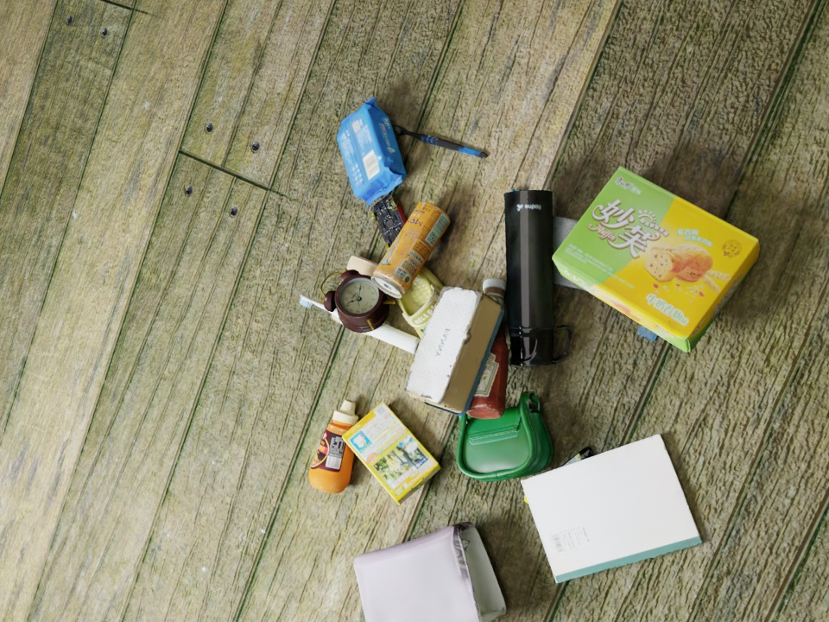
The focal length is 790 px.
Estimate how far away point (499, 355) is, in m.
1.109
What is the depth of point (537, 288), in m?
1.083
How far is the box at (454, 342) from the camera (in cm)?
110.0
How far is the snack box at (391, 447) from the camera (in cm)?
123.0
